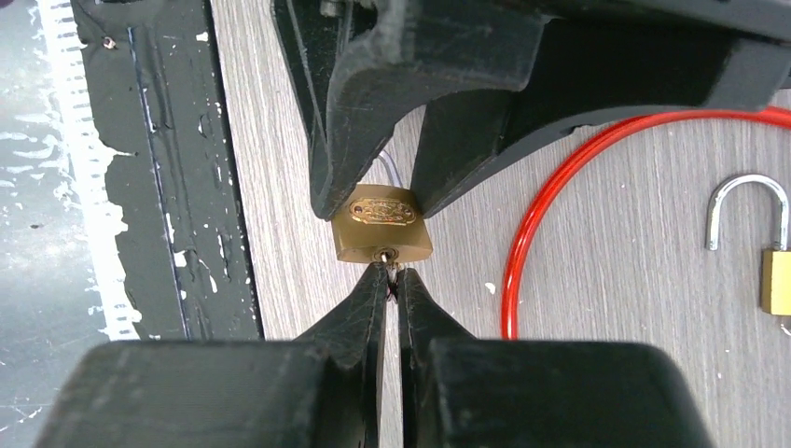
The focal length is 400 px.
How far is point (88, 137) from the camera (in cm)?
32.0
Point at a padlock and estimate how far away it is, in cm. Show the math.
Pixel: (380, 232)
Opposite edges: (331, 223), (424, 223)
Size in pixels = 424 - 331 = 93 px
Physical size ≈ 3.6 cm
Distance = focal length × physical size / size in pixels = 400 × 3.6 / 93 = 15.5 cm
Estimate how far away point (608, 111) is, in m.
0.089
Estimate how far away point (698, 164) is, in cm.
31.4
